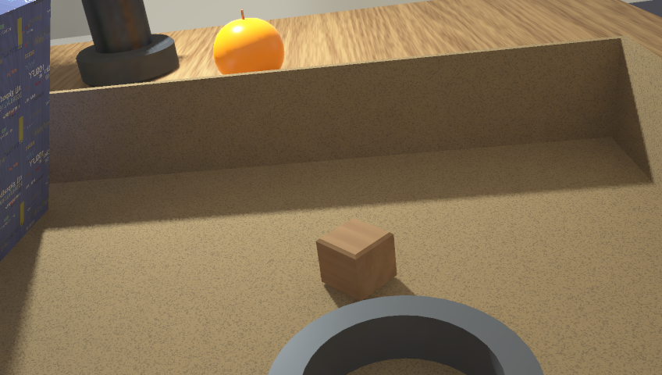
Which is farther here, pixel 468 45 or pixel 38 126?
pixel 468 45

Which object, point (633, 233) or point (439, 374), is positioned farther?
point (633, 233)

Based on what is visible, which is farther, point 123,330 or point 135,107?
point 135,107

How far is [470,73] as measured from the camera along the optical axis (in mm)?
436

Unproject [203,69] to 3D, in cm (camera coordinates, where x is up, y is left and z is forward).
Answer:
(14.2, 15.4, 75.5)

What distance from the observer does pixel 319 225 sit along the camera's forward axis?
0.387 metres

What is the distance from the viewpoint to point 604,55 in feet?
1.398

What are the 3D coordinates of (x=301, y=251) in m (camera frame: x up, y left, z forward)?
(-0.037, 0.017, 0.362)

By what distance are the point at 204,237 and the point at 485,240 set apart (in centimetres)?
17.1

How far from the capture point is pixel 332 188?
429 mm

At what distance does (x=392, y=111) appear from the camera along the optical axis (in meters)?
0.451

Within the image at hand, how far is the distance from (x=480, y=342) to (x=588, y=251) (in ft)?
0.387

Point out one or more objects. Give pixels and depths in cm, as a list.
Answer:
- block (357, 258): 30.2 cm

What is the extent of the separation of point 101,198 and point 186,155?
6.9 cm

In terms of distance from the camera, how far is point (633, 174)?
399mm

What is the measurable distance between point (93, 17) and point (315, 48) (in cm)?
26.4

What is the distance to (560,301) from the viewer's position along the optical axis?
0.297m

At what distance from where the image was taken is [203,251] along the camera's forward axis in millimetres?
374
